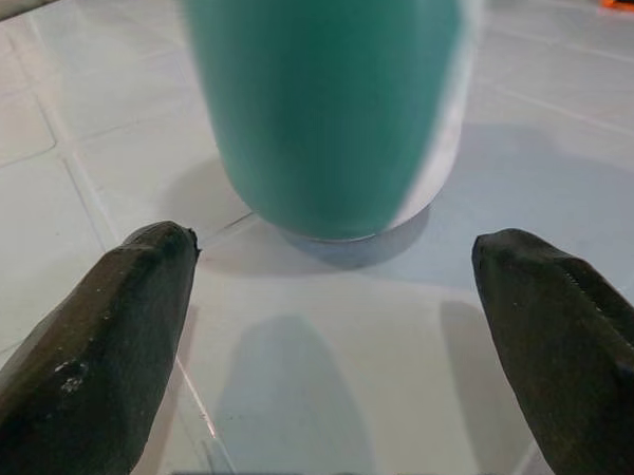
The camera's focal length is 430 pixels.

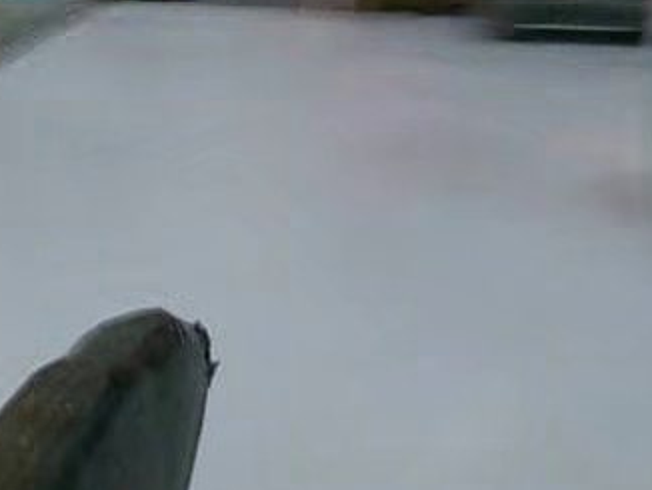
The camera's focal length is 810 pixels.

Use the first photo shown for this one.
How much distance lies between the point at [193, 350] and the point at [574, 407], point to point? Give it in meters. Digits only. 0.087
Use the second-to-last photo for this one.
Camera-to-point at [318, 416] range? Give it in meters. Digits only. 0.100
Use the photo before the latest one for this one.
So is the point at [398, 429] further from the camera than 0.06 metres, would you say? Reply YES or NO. YES
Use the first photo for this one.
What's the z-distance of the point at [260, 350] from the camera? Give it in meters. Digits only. 0.115
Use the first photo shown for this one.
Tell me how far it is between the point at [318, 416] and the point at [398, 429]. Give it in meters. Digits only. 0.018
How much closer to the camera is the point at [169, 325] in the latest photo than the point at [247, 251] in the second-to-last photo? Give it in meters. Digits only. 0.051
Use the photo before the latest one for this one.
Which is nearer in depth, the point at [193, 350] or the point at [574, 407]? point at [574, 407]
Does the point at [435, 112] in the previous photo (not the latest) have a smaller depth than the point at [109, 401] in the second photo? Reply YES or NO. NO
